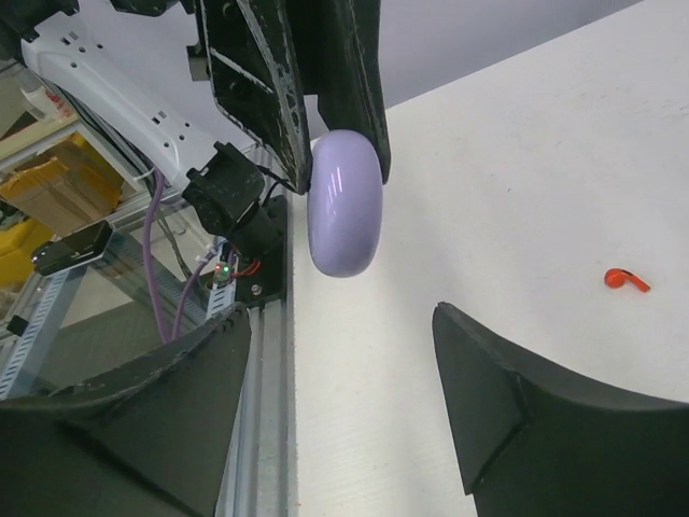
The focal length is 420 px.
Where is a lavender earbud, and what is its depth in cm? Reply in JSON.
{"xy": [346, 194], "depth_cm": 12.1}
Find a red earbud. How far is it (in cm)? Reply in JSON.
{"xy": [616, 277], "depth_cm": 34.7}
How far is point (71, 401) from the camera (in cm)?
6.2
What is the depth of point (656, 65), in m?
0.510
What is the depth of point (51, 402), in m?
0.060
